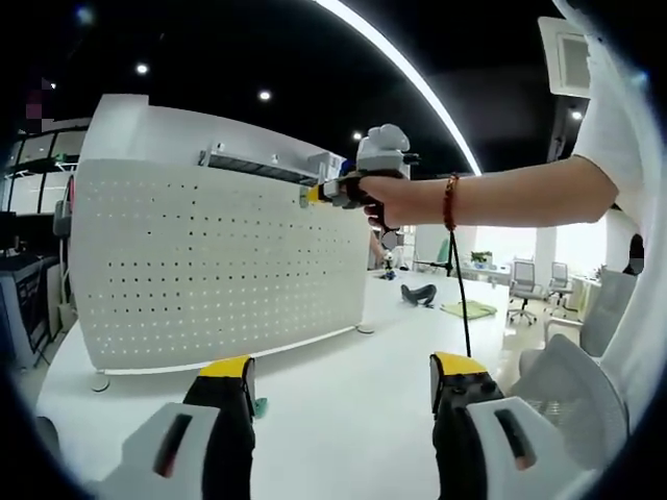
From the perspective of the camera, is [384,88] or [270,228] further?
[384,88]

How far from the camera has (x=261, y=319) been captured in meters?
0.423

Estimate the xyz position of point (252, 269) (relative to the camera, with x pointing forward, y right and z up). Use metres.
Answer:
(0.401, -0.164, -0.027)

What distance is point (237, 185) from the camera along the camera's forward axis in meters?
0.357

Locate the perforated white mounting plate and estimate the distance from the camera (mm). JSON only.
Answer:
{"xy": [208, 271], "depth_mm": 339}

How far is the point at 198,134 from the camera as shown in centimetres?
205.5

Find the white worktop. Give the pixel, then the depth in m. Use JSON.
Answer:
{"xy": [344, 400], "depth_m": 0.310}

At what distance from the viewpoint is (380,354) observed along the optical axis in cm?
48.2

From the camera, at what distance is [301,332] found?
0.502 metres

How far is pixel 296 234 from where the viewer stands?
1.521 ft

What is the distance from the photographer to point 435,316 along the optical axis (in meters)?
0.776

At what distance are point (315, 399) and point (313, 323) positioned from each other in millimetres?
231

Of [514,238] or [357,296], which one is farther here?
[514,238]

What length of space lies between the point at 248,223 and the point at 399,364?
432mm

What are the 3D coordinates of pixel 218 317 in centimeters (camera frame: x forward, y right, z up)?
(35.6, -22.4, -11.5)

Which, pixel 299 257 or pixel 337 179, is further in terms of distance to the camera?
pixel 299 257

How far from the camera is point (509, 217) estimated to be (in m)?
0.175

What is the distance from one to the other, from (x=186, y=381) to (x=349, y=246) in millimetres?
500

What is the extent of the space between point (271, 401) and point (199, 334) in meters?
0.178
